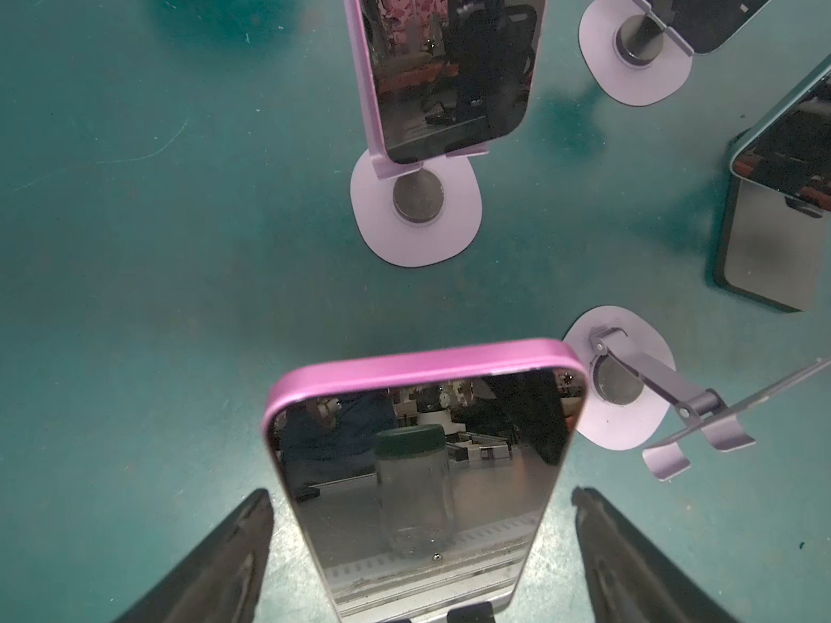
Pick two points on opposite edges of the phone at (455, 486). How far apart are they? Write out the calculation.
Real span: about 6.9 cm
Edges: (290, 506), (557, 474)
Apparent span = sqrt((557 - 290)^2 + (506 - 474)^2) = 269 px
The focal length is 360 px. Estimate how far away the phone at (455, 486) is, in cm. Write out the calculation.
Distance = focal length * real span / apparent span = 360 * 6.9 / 269 = 9.2 cm
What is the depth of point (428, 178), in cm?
22.9
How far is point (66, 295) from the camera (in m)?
0.208
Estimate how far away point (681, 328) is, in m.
0.245
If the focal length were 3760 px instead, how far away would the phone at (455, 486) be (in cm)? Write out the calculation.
Distance = focal length * real span / apparent span = 3760 * 6.9 / 269 = 96.4 cm
